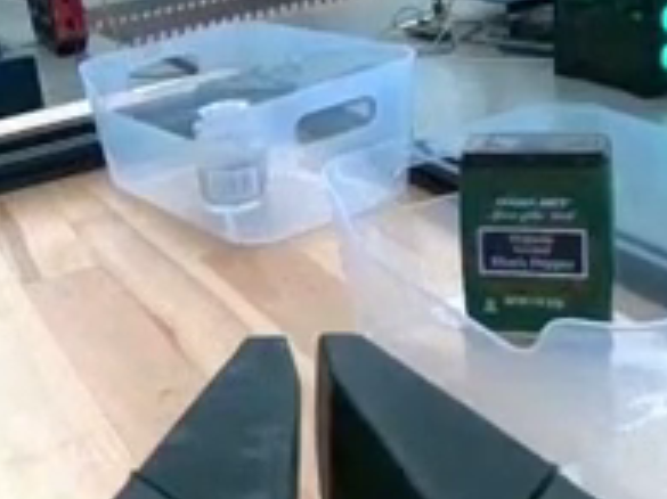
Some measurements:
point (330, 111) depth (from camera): 61.1 centimetres
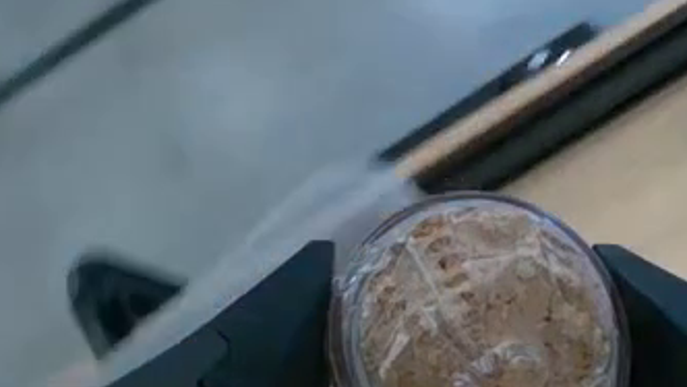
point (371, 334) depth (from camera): 7.8 centimetres
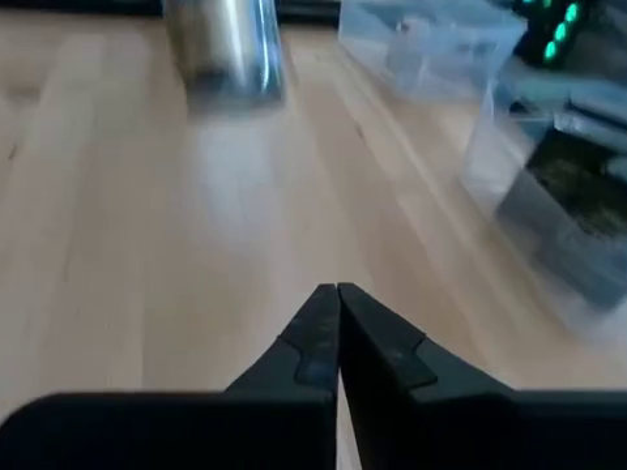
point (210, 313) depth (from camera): 23.9 centimetres
